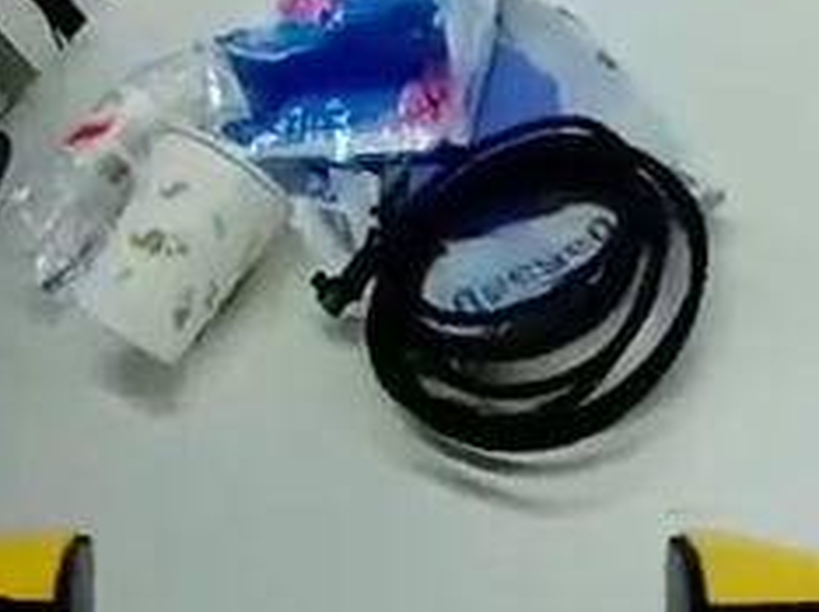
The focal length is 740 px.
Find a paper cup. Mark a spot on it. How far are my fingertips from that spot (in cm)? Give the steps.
Where the fingertips would meet: at (418, 515), depth ≈ 12.8 cm
Paper cup: at (201, 218), depth ≈ 27.3 cm
Forward = object depth - fingertip depth = 27.3 - 12.8 = 14.5 cm
Right of the fingertips ≈ -7.0 cm
Down from the fingertips ≈ -5.4 cm
Total distance = √(forward² + right² + down²) = √(14.5² + (-7.0)² + (-5.4)²) = 17.0 cm
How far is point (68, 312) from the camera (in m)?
0.363
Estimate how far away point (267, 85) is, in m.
0.344
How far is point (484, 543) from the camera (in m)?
0.189
